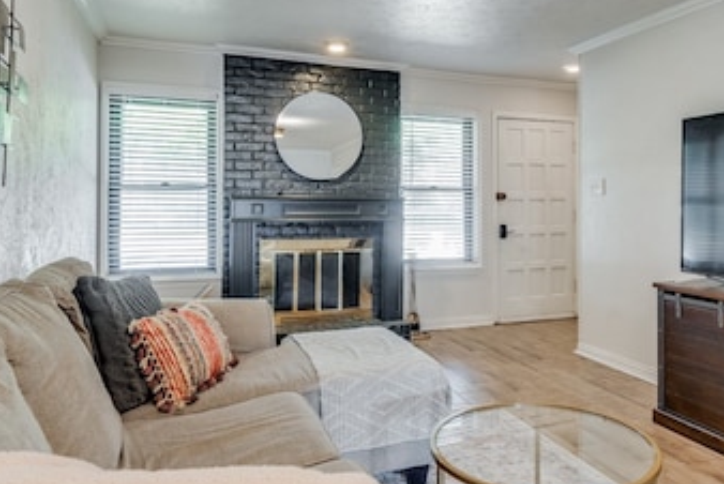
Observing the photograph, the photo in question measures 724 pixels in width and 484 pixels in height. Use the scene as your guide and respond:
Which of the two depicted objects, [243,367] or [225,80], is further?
[225,80]

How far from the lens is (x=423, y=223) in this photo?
543 cm

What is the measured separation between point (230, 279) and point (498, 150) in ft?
8.80

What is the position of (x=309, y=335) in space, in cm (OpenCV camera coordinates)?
(-24, 46, 306)

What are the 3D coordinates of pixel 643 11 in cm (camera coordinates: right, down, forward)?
(179, -146, 344)

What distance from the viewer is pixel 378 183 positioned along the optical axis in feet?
16.6

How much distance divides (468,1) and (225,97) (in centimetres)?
219

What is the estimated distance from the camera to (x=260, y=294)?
475 cm

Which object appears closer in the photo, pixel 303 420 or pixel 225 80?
pixel 303 420

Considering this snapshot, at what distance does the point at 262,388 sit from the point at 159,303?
870 millimetres

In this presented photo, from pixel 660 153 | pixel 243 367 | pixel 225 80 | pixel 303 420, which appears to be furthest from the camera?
pixel 225 80

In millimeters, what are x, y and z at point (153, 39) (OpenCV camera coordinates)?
(-1539, -1537, 4550)

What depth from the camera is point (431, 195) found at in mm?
5433

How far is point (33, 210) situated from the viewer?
2740 mm

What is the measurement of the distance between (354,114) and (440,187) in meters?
1.09

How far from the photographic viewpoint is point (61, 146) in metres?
3.31

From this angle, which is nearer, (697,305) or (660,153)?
(697,305)

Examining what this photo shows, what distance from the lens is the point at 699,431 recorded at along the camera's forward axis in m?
2.76

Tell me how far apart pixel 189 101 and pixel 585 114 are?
3.10 metres

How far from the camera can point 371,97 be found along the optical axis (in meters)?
5.02

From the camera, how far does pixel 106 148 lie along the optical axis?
459 cm

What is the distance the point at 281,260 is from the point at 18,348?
3.39 metres

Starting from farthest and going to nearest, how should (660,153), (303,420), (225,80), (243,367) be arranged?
1. (225,80)
2. (660,153)
3. (243,367)
4. (303,420)
